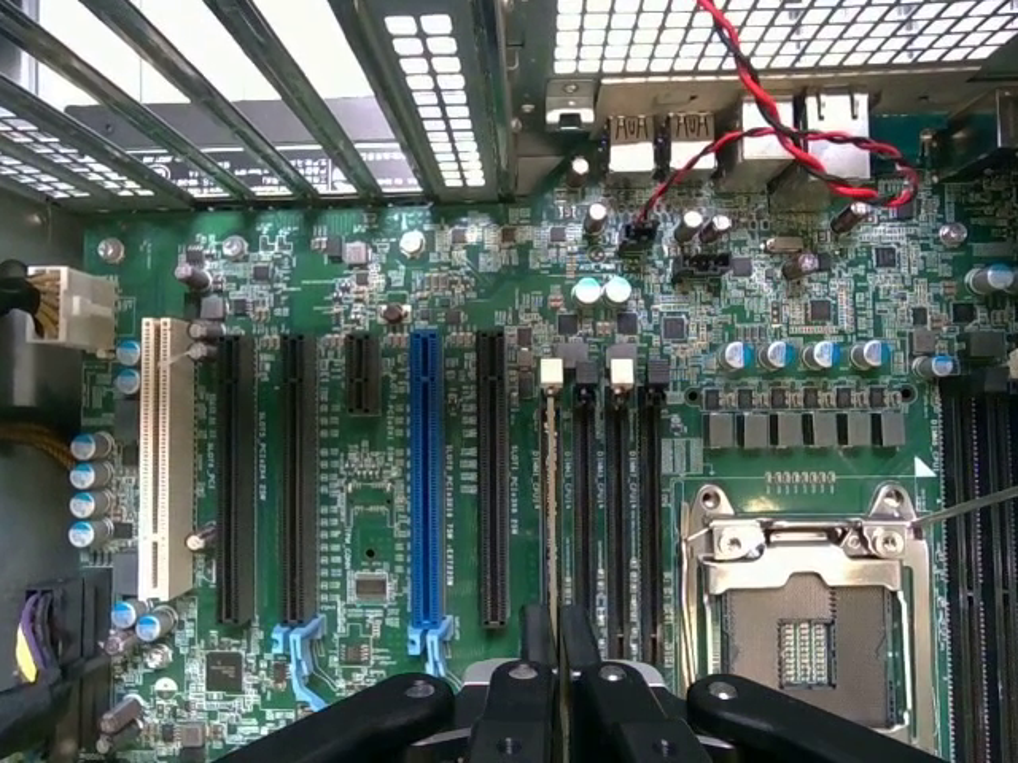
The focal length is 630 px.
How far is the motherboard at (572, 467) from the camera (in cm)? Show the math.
Actual size ≈ 27.1 cm
Opposite edges: (84, 470), (942, 466)
Size in pixels = sqrt((942 - 84)^2 + (470 - 466)^2) = 858 px
Depth = focal length * actual size / size in pixels = 630 * 27.1 / 858 = 19.9 cm
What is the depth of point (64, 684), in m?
0.16
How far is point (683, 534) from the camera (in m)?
0.20
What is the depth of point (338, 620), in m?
0.20
